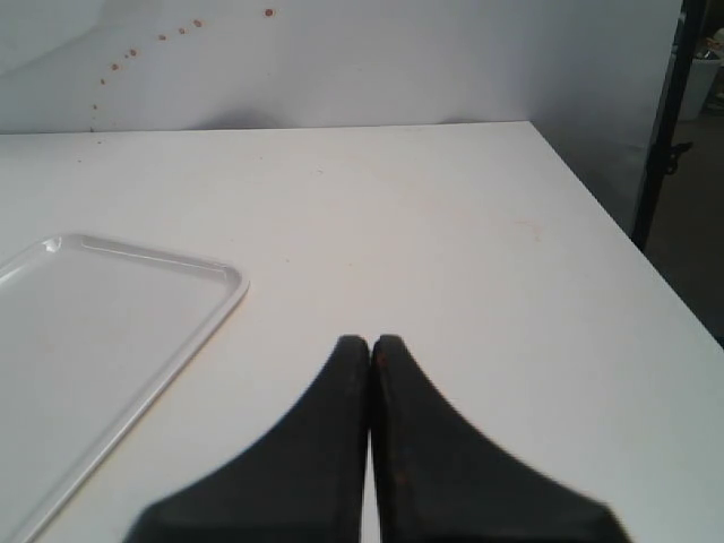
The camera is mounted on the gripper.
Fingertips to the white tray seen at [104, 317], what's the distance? Roughly 341 mm
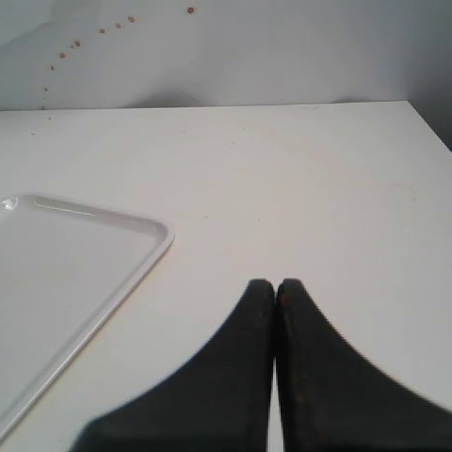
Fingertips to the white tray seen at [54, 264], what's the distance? Roughly 341 mm
